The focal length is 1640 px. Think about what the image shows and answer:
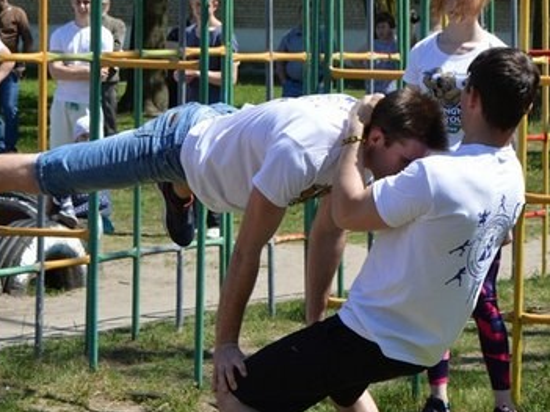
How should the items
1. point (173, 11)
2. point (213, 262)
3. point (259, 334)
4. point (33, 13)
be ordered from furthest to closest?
1. point (33, 13)
2. point (173, 11)
3. point (213, 262)
4. point (259, 334)

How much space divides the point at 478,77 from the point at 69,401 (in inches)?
119

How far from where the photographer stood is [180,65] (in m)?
7.42

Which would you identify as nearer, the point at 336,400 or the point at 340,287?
the point at 336,400

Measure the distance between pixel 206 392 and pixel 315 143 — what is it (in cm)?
264

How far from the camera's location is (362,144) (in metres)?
4.79

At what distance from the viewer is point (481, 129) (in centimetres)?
478

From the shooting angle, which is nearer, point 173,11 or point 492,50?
point 492,50

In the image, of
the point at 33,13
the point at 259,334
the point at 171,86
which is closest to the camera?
the point at 259,334

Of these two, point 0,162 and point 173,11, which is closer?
point 0,162

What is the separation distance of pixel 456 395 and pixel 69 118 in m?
4.21

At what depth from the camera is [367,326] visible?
15.2 ft

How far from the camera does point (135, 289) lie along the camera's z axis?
327 inches

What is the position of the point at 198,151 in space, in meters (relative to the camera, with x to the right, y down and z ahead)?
(-0.25, -0.18, 5.31)

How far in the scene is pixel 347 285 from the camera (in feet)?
34.2

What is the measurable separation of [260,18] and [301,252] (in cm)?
2313

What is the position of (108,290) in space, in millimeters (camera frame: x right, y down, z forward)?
(-1018, 518, 10063)

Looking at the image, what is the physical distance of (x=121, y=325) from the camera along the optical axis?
351 inches

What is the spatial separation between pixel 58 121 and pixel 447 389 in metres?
4.04

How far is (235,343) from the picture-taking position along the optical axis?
4.75 meters

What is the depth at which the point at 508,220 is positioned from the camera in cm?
468

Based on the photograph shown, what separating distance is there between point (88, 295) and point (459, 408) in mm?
1844

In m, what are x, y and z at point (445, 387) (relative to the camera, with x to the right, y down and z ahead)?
(0.70, 0.74, 6.74)
